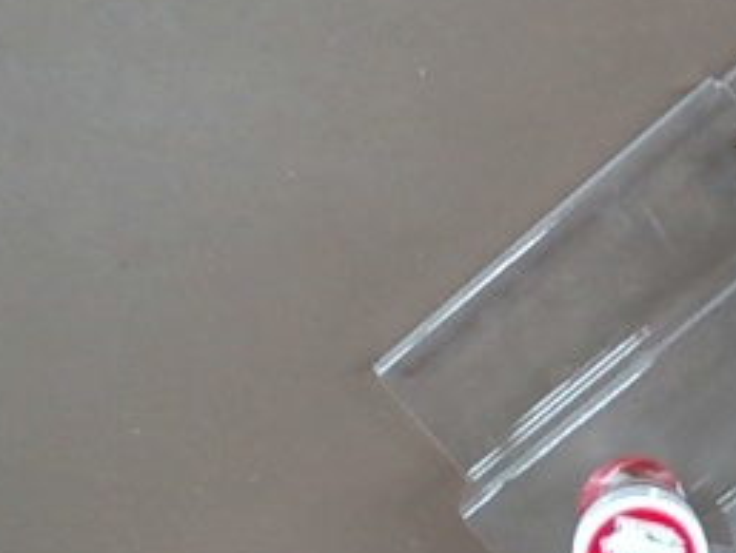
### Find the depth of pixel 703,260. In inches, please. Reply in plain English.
The estimated depth of pixel 703,260 from the camera is 22.2 inches.

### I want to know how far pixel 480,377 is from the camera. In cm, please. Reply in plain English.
Along the camera's viewing axis, pixel 480,377 is 58.7 centimeters out.

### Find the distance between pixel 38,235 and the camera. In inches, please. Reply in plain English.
The estimated depth of pixel 38,235 from the camera is 24.3 inches.

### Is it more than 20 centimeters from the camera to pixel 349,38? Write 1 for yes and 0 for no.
1

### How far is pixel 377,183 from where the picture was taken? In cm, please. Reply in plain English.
From where the picture was taken, pixel 377,183 is about 58.8 centimeters away.

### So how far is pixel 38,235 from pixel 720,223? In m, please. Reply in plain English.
Going straight from pixel 38,235 to pixel 720,223 covers 0.342 meters.

